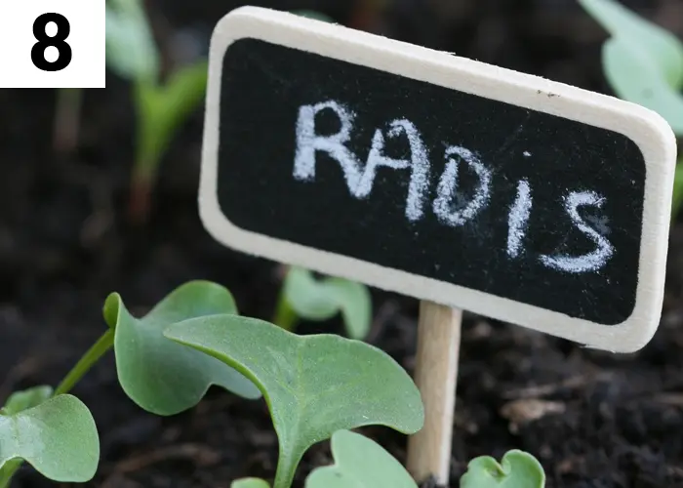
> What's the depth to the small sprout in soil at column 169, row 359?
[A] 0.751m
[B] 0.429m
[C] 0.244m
C
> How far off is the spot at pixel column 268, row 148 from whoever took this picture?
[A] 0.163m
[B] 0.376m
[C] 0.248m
C
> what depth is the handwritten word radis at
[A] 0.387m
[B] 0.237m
B
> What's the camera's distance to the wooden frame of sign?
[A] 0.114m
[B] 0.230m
B
